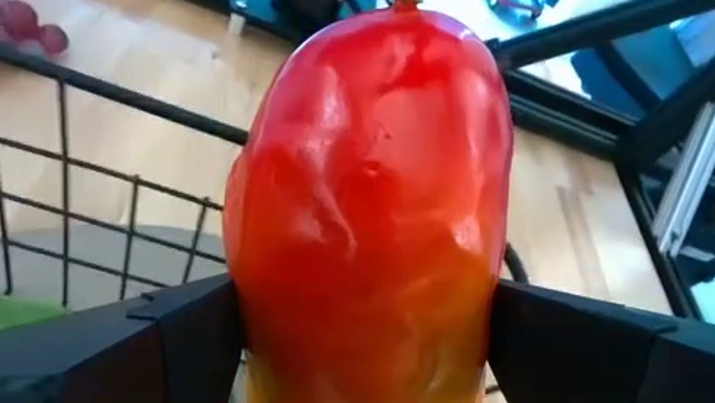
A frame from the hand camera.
Question: What's the distance to the point at (476, 72) from the camera position (centimetres)? No need to be exact.
Answer: 9 cm.

Question: Where along the depth axis is the point at (342, 43), counting from the camera (centimetres)? No need to be exact.
Answer: 9 cm.

Question: Can you tell if the point at (85, 88) is more than 8 cm away from the camera?
Answer: Yes.

Question: How far is the point at (632, 262) from where the picture was taken (centimetres)? No need to be exact.
Answer: 43 cm.

